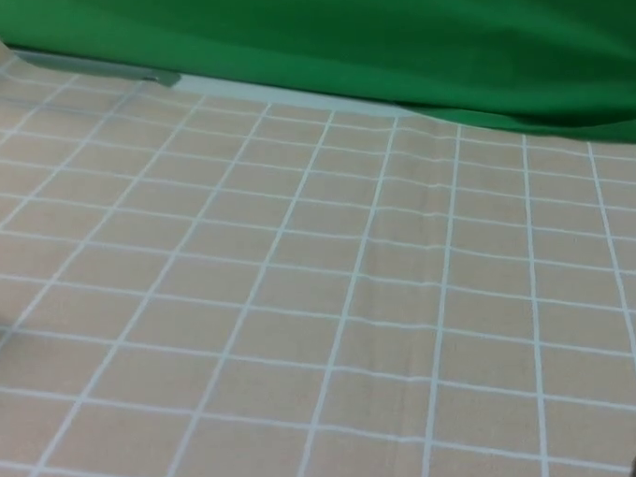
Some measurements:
(1) Compared with pixel (86, 146), is pixel (311, 44) closer to the camera? Return a boolean.
Solution: False
(2) Compared with pixel (348, 13), is pixel (438, 180) closer to the camera? Return a boolean.
Solution: True
(3) Compared with pixel (532, 8), is pixel (131, 465) closer to the camera? Return a boolean.
Solution: True
(4) What is the distance between the camera and pixel (524, 9)? A rough figure will do. Tell me briefly.
Solution: 617 mm, roughly.
